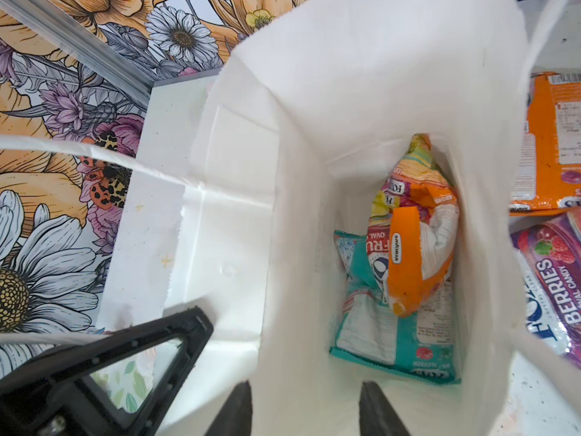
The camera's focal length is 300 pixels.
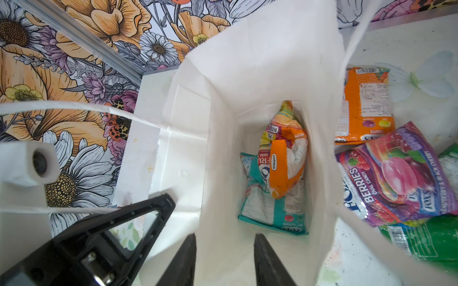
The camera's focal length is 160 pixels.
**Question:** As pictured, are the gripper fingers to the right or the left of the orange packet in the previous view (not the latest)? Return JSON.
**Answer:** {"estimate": "left"}

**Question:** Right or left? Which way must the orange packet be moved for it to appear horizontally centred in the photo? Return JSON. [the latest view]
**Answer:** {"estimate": "left"}

